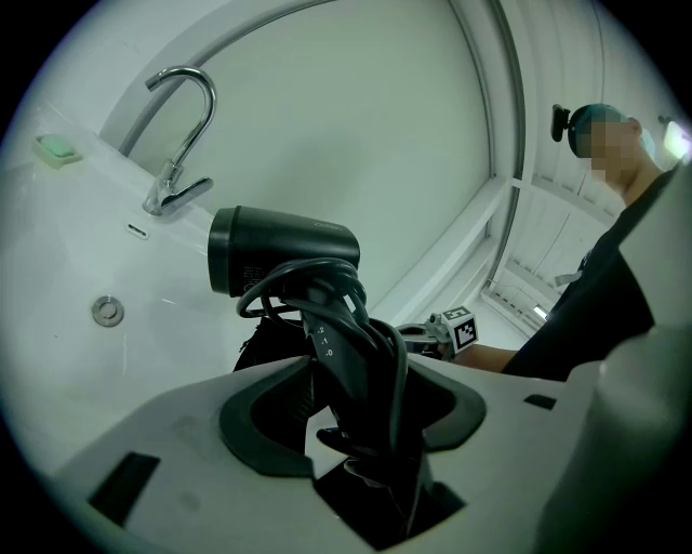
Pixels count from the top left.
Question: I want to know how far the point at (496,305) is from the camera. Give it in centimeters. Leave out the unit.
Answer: 274.5

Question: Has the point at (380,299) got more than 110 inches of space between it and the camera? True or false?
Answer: false

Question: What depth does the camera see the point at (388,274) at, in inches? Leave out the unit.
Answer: 44.5

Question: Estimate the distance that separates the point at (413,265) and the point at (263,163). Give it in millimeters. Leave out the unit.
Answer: 1168

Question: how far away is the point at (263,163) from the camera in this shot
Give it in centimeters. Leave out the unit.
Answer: 42.7

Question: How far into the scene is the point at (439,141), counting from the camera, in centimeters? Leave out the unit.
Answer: 68.5

